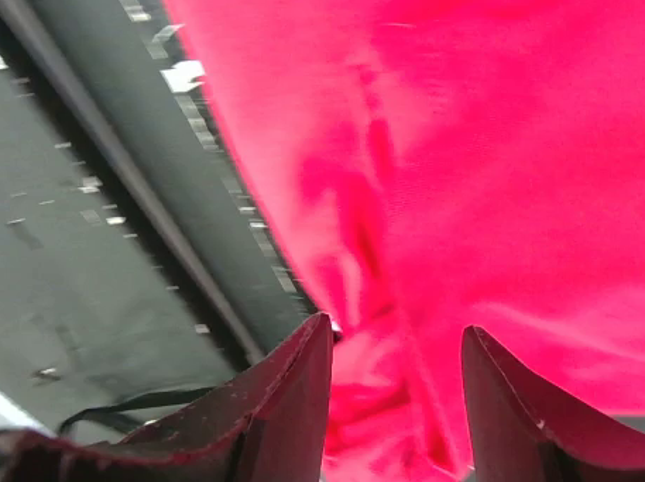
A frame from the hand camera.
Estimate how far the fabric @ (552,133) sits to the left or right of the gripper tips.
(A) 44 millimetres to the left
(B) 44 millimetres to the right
(B)
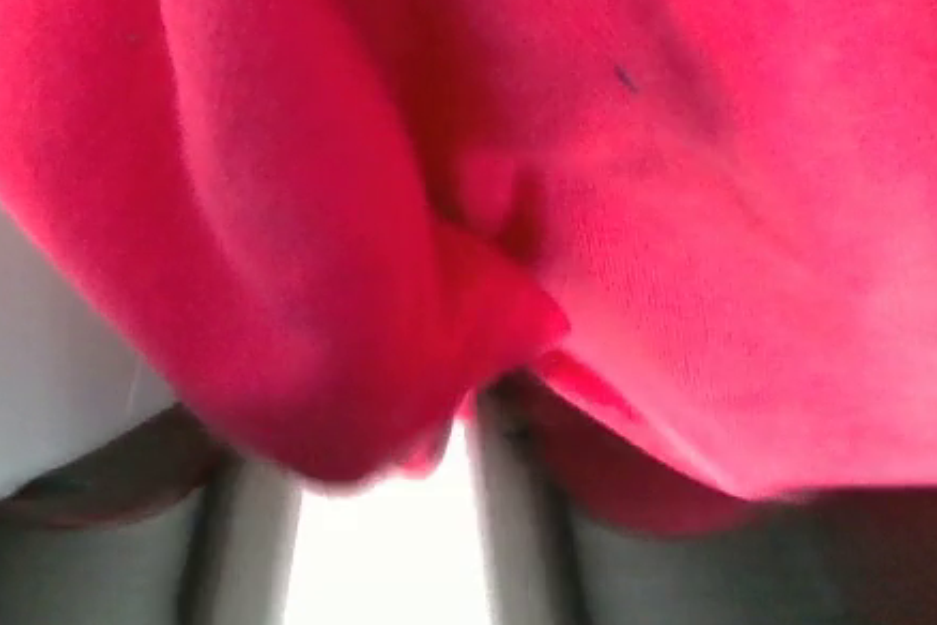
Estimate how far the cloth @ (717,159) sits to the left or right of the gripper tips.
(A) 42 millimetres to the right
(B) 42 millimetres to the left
(A)
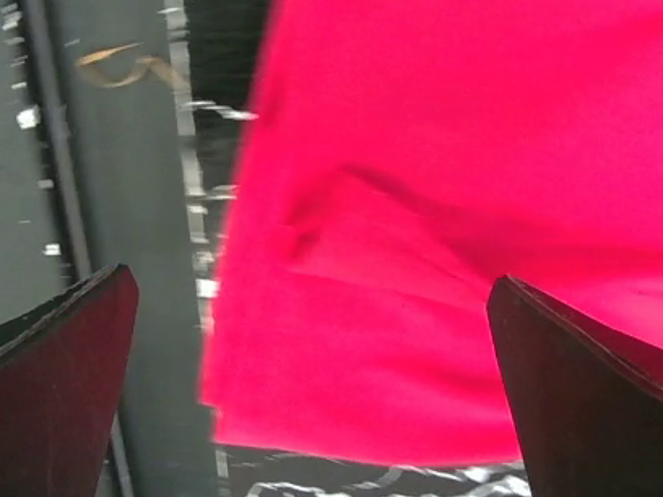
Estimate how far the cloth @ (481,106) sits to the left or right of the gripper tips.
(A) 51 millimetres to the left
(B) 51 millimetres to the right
(B)
